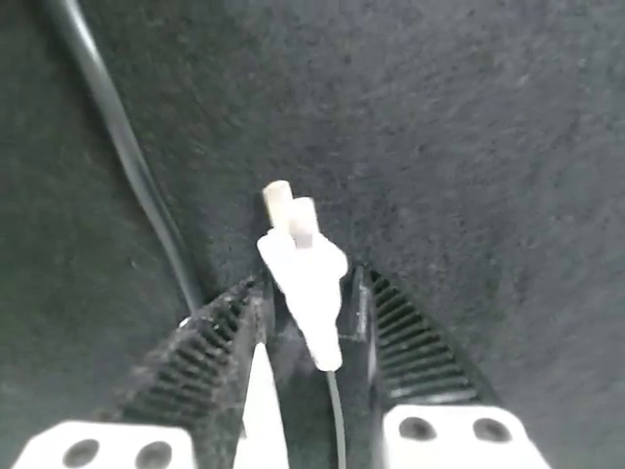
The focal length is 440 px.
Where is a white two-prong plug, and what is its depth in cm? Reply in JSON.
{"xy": [305, 273], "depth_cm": 11.3}
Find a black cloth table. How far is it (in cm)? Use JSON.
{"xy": [488, 128], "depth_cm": 10.9}
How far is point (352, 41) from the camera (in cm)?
10.0
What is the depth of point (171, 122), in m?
0.101
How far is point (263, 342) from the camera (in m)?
0.117
